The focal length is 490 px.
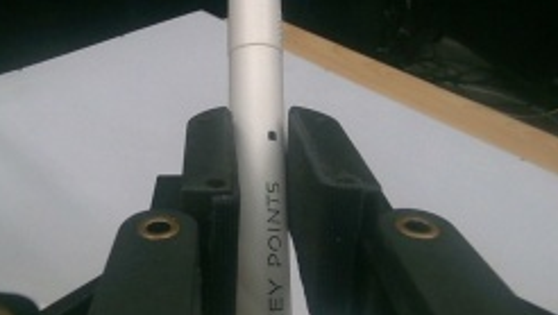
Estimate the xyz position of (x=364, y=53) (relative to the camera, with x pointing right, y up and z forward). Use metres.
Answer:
(0.283, 0.356, 1.710)

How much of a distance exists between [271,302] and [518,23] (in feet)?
6.59

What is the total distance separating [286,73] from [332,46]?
0.420ft

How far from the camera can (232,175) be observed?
0.258 ft

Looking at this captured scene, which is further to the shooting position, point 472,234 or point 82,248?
point 472,234

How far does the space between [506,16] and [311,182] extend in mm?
2022

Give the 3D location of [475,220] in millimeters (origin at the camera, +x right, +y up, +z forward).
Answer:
(137, -44, 377)

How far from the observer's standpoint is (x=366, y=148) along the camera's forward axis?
429 mm

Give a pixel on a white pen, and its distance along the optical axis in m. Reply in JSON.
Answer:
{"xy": [255, 141], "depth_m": 0.096}

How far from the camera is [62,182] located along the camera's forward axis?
34.4 cm

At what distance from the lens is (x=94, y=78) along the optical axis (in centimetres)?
45.9

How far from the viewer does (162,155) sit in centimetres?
38.6

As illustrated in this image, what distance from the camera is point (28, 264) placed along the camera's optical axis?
28.5 cm

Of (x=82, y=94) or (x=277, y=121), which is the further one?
(x=82, y=94)

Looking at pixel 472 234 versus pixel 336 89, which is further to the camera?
pixel 336 89

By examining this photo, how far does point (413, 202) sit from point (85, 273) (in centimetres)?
23.6

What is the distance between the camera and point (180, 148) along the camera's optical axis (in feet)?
1.30

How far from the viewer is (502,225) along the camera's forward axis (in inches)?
14.84
